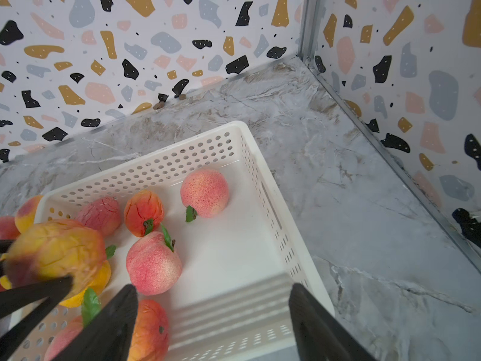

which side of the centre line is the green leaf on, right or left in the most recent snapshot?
Left.
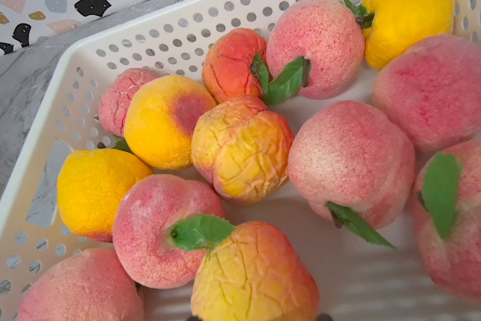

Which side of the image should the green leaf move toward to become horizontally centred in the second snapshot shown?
Left.
